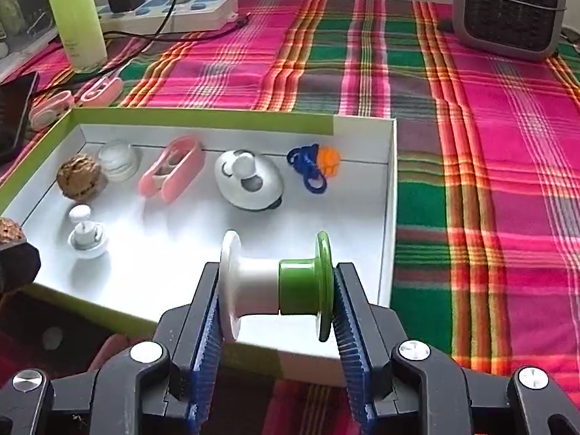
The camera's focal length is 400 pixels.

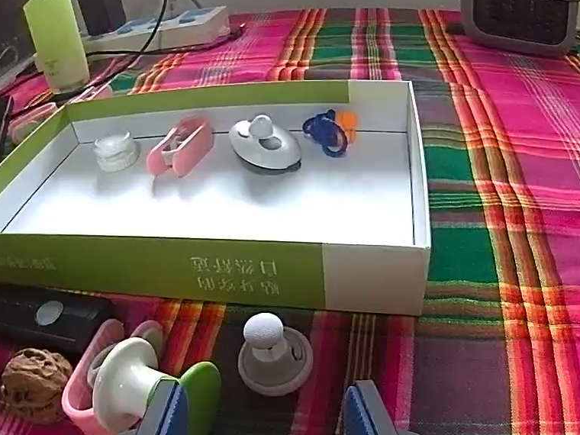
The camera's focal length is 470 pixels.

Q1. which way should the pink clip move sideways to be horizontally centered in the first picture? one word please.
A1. right

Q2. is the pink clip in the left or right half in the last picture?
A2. left

